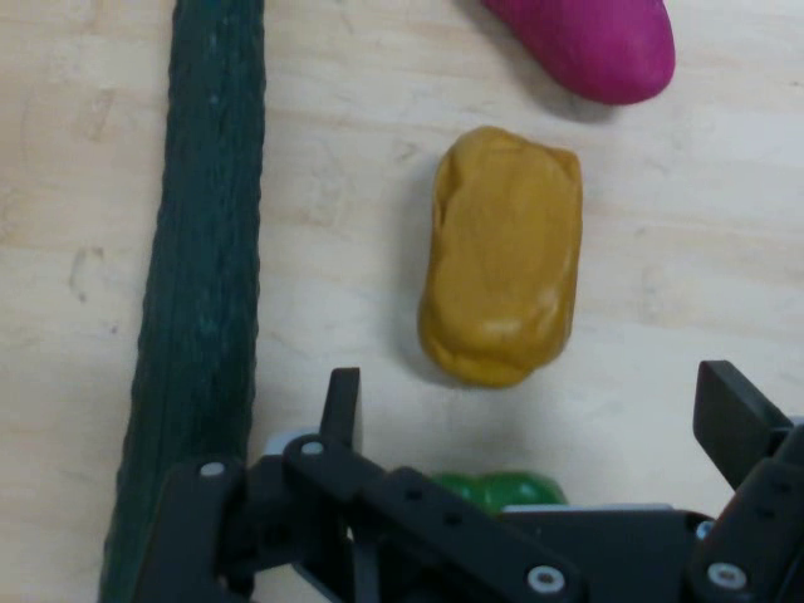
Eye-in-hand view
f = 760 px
Q: Would a 0.031 m gap between the fingers be too small for the yellow-brown potato? Answer yes or no.
A: yes
Q: In the camera's frame, what displacement brings the yellow-brown potato seen at x=503, y=258 to where the green pepper seen at x=496, y=488 is? Give left/right, up/down and forward/back. [m]
A: 0.01 m left / 0.07 m down / 0.02 m back
